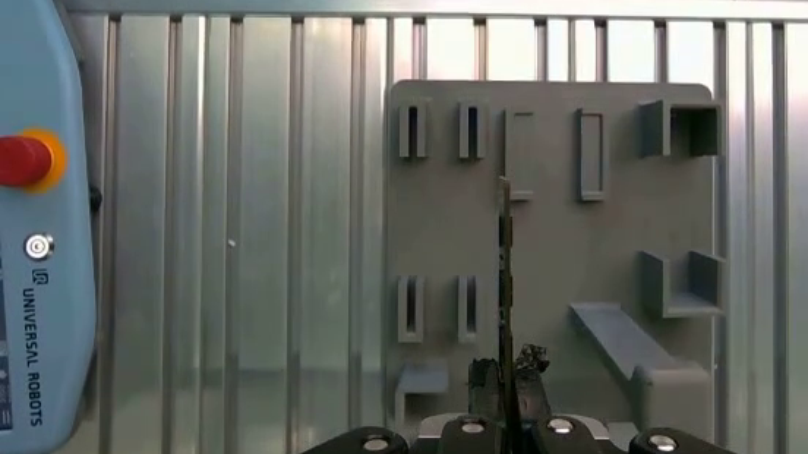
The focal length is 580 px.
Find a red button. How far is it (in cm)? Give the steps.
Location: (24, 155)
Opposite edges: (26, 136), (26, 186)
Apparent size = 186 - 136 = 50 px
True size: about 2.7 cm
Depth = focal length * true size / apparent size = 580 * 2.7 / 50 = 31.3 cm
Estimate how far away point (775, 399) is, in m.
0.376
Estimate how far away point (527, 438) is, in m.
0.111
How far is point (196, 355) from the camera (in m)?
0.367
